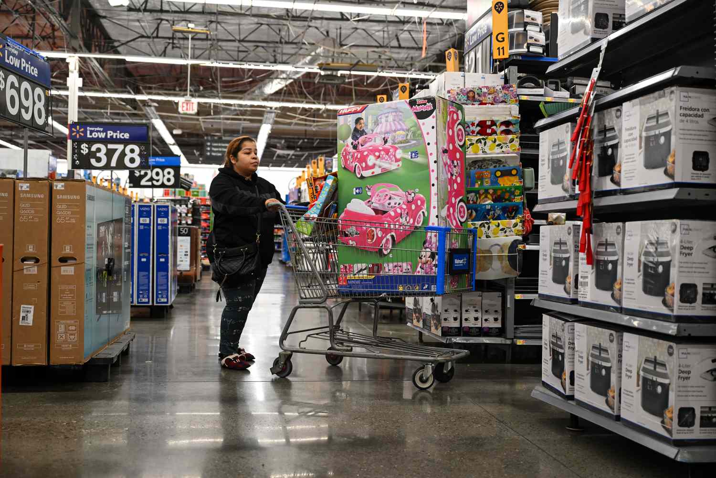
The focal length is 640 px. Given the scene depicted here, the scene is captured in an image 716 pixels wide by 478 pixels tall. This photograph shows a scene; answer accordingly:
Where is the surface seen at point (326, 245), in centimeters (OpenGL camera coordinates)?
(-20, -4, -408)

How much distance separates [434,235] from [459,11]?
8.18 m

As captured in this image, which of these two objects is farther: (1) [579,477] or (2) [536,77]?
(2) [536,77]

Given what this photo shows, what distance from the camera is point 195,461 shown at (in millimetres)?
2555

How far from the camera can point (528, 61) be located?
5.30 m

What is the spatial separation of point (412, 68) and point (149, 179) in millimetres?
7685

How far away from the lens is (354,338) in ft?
15.5

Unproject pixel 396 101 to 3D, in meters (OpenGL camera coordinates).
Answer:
(0.23, 0.84, -3.92)

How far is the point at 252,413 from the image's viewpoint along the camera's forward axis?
3.31 meters

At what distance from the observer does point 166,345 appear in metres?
5.48

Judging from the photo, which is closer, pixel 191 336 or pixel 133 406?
pixel 133 406

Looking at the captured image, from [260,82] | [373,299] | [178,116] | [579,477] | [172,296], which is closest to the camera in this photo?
[579,477]

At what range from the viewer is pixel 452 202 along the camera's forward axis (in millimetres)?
4121

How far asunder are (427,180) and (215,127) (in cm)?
2175

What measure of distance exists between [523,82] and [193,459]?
4.06 m

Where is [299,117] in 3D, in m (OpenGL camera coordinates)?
(-2.00, 4.10, -21.77)

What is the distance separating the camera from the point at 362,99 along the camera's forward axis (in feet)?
63.0

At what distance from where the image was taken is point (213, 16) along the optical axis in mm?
13922

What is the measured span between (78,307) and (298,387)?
4.51ft

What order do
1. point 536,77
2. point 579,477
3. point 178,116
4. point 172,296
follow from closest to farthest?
point 579,477 → point 536,77 → point 172,296 → point 178,116

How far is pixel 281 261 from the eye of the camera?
25422 mm

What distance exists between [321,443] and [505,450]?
0.80 metres

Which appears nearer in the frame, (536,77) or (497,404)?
(497,404)
